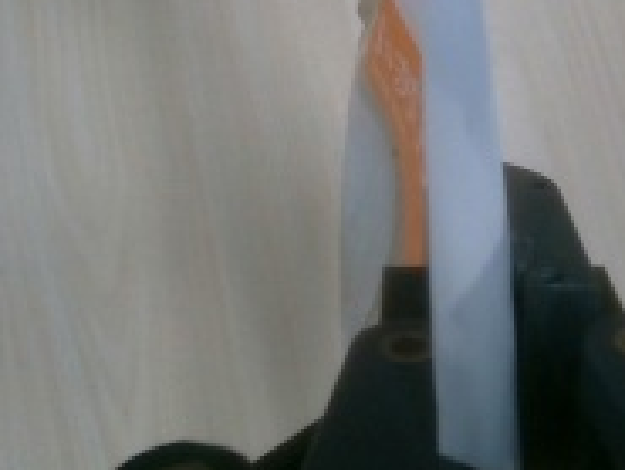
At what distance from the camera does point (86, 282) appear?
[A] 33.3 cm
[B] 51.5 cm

A

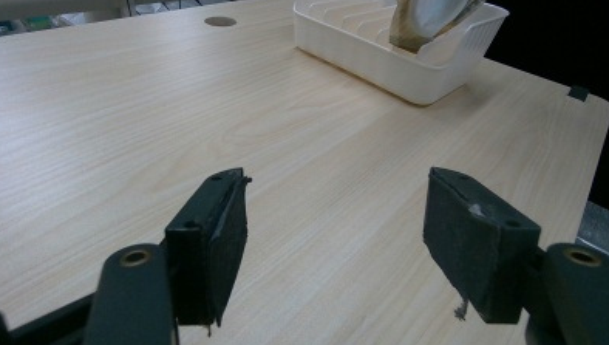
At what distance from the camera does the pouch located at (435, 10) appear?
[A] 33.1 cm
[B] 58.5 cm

A

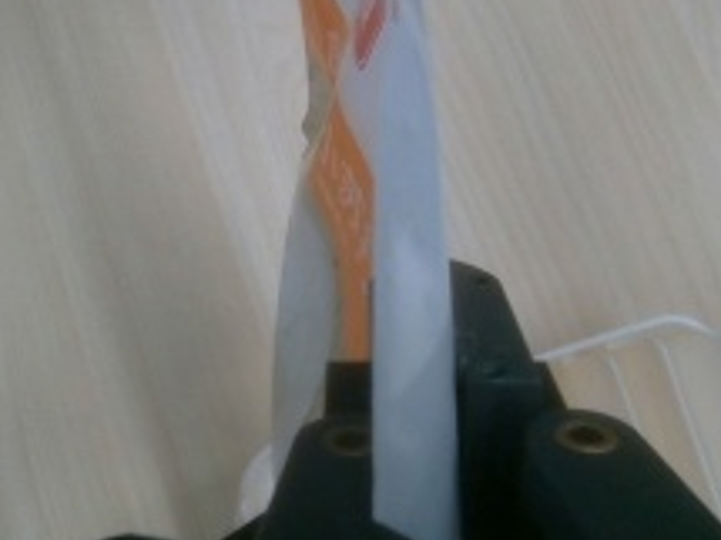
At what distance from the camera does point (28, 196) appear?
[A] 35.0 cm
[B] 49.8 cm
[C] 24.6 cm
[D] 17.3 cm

A

